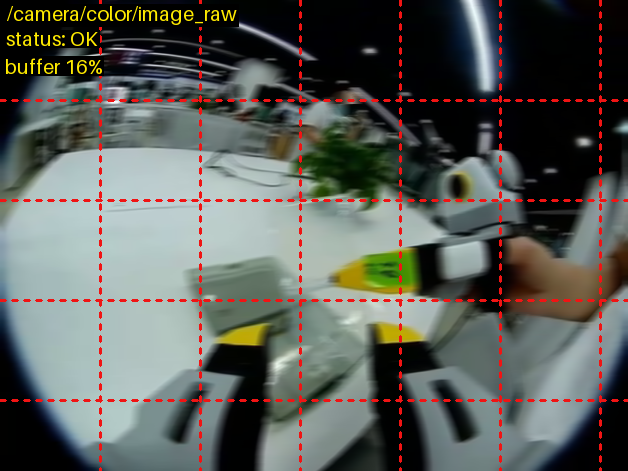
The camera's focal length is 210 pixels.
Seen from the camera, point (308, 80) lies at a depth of one hundred seventy-eight inches.
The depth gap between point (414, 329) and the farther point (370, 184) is ten inches.
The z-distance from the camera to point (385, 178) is twenty-six inches.
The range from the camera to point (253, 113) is one hundred twenty-four inches.
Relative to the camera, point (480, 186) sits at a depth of five inches.
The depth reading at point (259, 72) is one hundred fifty-four inches.
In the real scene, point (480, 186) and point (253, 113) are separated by one hundred fifty-five inches, point to point.
